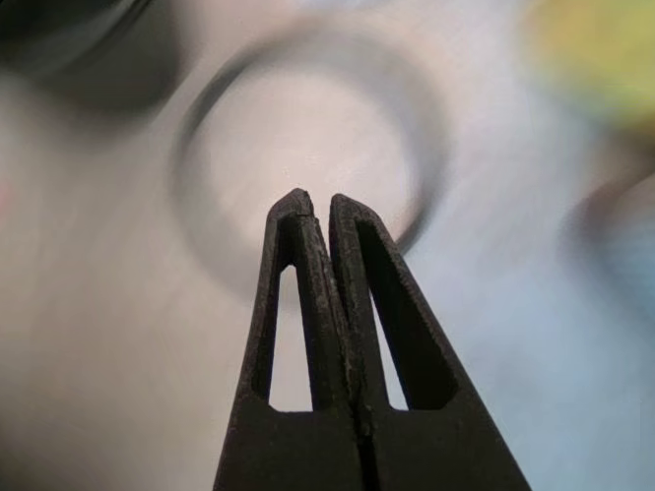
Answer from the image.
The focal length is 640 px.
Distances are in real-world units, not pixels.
Operator: What's the length of the vector from pixel column 16, row 26 to pixel column 46, row 149?
Robot: About 12.7 centimetres
Operator: What's the range from the camera to pixel column 35, row 292?
Robot: About 60.4 centimetres
Operator: What's the z-distance of pixel column 46, row 149 from the camera?
Robot: About 61.1 centimetres
